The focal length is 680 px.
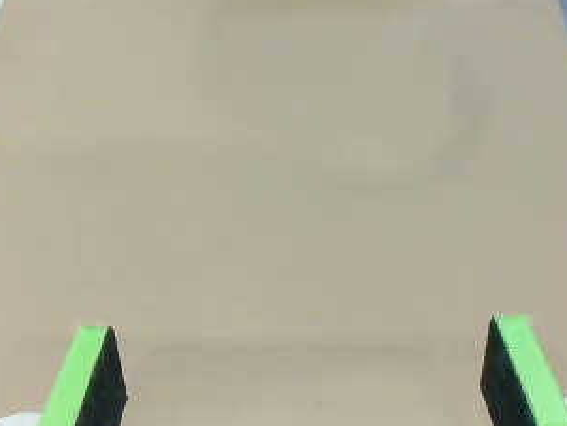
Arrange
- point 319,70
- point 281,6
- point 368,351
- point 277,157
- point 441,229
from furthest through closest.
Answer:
1. point 281,6
2. point 319,70
3. point 277,157
4. point 441,229
5. point 368,351

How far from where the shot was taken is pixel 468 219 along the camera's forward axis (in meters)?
0.548

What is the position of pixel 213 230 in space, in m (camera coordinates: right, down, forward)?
(-0.056, 0.015, 0.551)

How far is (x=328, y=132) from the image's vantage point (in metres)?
0.590

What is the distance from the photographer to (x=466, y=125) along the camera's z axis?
0.589 meters

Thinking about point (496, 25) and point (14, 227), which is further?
point (496, 25)

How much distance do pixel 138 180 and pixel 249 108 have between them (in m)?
0.117

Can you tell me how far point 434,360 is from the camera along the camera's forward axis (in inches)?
19.50

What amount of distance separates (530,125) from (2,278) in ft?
1.560

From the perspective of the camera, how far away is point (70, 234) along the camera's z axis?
554mm

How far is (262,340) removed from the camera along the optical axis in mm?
509

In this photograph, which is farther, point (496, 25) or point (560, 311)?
point (496, 25)

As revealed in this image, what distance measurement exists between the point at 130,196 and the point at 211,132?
91 millimetres

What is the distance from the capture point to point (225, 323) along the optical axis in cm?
51.5

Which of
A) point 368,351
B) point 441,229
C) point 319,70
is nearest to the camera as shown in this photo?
point 368,351

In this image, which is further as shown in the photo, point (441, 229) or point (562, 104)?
point (562, 104)

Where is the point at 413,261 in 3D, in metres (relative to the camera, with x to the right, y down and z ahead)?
(0.102, 0.039, 0.533)

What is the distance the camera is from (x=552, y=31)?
2.089 ft

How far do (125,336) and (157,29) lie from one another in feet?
1.013

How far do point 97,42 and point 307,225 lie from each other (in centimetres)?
28.8

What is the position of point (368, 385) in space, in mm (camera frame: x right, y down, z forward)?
(61, 127, 490)

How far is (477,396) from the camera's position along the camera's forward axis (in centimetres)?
48.0

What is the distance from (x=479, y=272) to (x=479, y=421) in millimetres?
119
